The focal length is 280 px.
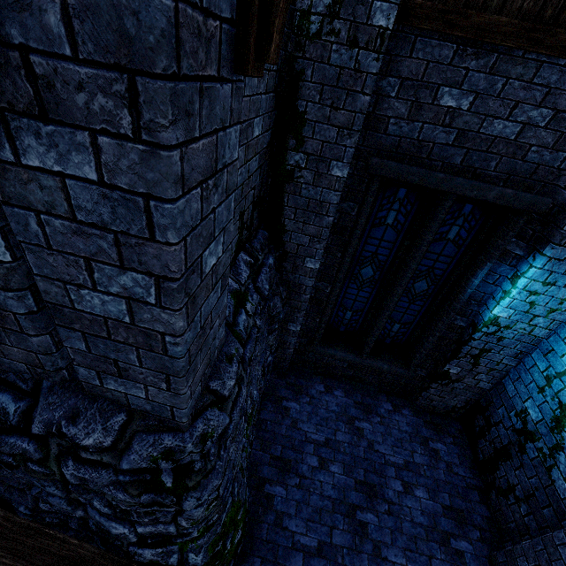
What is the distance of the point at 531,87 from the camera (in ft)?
10.2

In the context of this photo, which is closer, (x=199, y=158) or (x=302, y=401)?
(x=199, y=158)

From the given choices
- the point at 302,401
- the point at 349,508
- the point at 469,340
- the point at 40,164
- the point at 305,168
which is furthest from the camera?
the point at 302,401

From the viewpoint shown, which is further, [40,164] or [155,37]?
[40,164]

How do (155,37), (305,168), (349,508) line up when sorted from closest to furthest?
(155,37)
(305,168)
(349,508)

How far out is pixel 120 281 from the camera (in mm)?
1326

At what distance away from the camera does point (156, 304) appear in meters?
1.37

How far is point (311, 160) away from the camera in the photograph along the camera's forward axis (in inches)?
145

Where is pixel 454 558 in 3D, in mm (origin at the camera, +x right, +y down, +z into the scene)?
(2577, 4149, 4262)

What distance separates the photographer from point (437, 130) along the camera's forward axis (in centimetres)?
348

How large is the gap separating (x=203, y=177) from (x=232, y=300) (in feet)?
6.63

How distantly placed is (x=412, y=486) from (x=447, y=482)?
73cm

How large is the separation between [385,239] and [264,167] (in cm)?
234

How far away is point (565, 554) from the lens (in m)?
3.37

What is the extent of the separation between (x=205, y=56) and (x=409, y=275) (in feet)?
14.1

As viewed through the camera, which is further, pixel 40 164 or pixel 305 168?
pixel 305 168

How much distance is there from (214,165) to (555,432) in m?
5.82

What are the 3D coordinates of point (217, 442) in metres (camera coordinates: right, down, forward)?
(-0.56, 1.38, 2.44)

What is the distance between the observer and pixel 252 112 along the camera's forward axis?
265cm

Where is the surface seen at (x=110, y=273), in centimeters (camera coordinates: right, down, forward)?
(-79, -4, 131)

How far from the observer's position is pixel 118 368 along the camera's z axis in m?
1.78

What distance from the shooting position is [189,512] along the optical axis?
240cm

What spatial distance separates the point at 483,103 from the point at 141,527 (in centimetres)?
562
